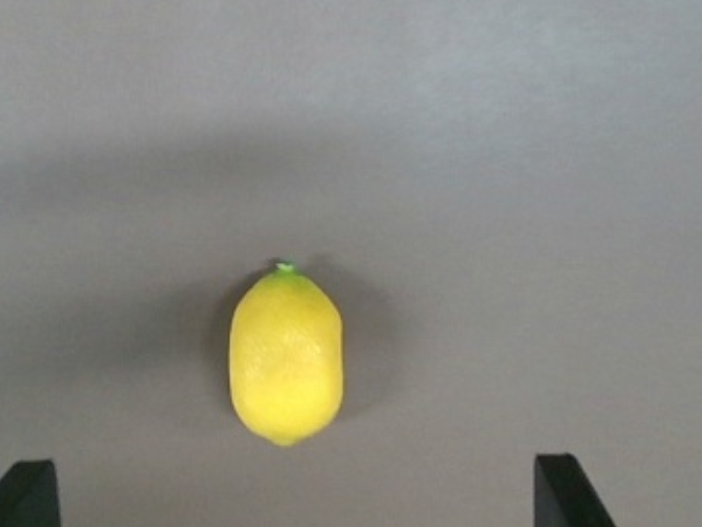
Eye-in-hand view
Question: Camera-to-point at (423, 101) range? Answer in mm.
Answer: 433mm

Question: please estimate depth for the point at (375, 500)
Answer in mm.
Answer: 479mm

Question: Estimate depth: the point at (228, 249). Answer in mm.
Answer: 450mm

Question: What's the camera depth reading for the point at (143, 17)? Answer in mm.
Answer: 424mm

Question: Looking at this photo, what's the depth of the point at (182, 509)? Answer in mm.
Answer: 481mm

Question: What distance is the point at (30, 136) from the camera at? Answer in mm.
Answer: 438mm

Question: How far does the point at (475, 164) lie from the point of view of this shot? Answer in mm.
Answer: 439mm

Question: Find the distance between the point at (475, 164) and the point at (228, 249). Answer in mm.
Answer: 144mm

